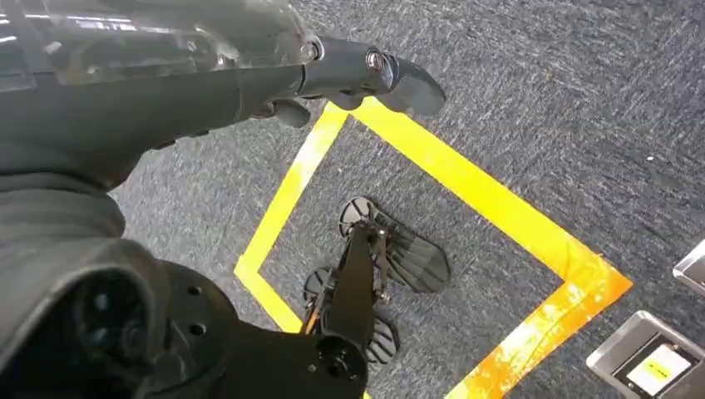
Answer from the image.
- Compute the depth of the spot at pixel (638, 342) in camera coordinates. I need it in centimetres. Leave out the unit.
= 45.5
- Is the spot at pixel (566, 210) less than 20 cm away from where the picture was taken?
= no
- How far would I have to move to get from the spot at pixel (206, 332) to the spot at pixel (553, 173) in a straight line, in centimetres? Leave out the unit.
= 47.1
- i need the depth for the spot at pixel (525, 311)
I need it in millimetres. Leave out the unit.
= 521
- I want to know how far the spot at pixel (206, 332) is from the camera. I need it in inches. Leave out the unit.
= 7.8
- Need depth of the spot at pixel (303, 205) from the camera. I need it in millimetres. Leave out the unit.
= 717
